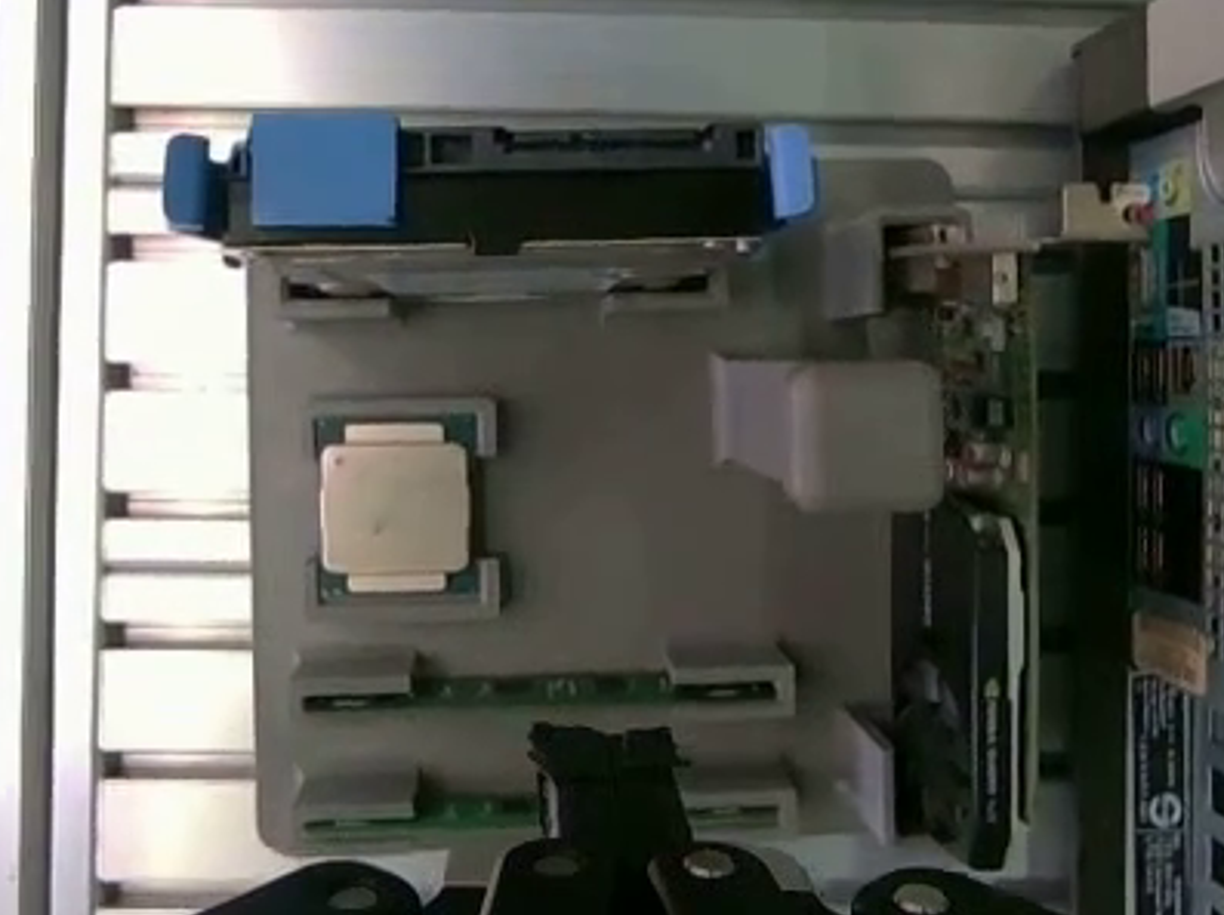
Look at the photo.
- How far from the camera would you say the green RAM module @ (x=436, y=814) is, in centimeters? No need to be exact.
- The depth is 35cm.
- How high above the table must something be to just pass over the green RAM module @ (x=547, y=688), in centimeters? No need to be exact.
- It reaches 2cm.
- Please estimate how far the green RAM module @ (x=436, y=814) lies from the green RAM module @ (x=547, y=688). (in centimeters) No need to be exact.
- It comes to 5cm.
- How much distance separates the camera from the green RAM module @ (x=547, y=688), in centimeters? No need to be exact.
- 36cm from the camera.
